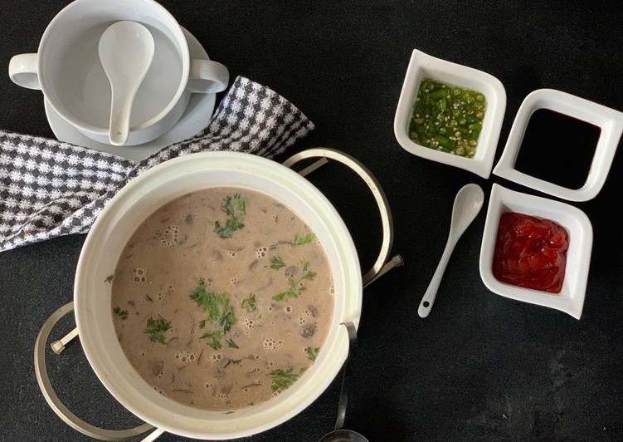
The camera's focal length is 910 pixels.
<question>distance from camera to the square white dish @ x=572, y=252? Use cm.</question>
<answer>77.5 centimetres</answer>
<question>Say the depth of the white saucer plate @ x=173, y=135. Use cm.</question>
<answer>80.2 centimetres</answer>
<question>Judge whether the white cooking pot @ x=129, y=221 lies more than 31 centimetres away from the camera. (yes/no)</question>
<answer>yes</answer>
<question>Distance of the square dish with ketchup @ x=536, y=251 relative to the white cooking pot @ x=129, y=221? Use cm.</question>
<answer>34.4 centimetres</answer>
